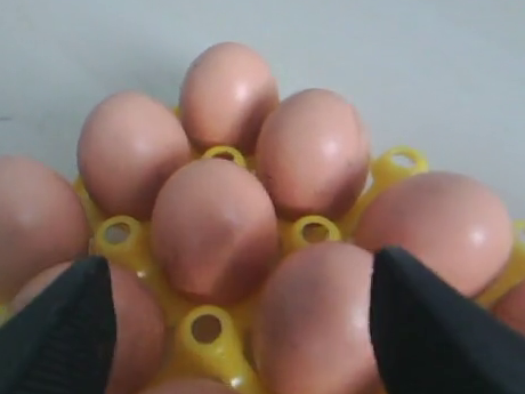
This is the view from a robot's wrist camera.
Operator: The gripper must shift which way to line up with the brown egg at 18,216, left or right? Tell me briefly.
Robot: For the brown egg at 18,216, it's left.
